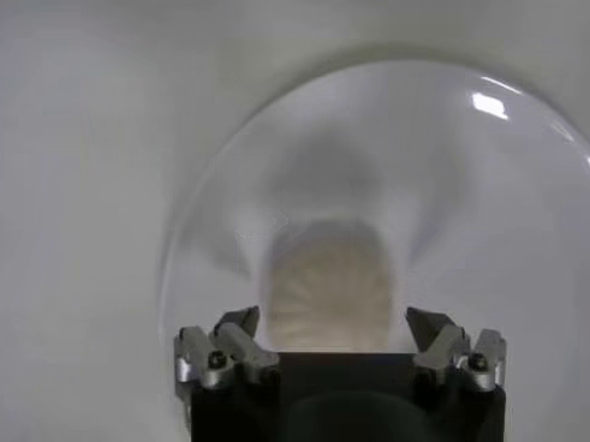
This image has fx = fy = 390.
Prompt: Pixel (161, 82) or pixel (267, 387), which one's closer?
Response: pixel (267, 387)

Prompt: Distance of pixel (46, 356) relative to pixel (161, 82), in m? A rough figure will do.
Response: about 0.19 m

Prompt: Camera distance of pixel (126, 334), in m? A rough figure will do.
Response: about 0.26 m

